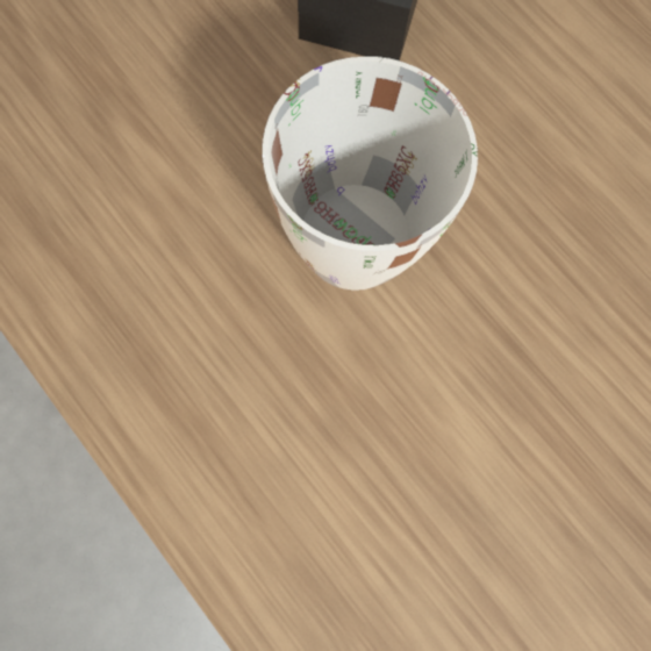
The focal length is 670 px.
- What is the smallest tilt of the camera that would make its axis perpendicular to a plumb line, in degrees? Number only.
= 75
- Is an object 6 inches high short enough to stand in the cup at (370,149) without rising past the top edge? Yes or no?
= no
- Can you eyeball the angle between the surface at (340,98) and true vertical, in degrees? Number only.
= 5
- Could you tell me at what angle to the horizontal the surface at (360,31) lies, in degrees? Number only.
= 90
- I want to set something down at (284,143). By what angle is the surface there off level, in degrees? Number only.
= 84
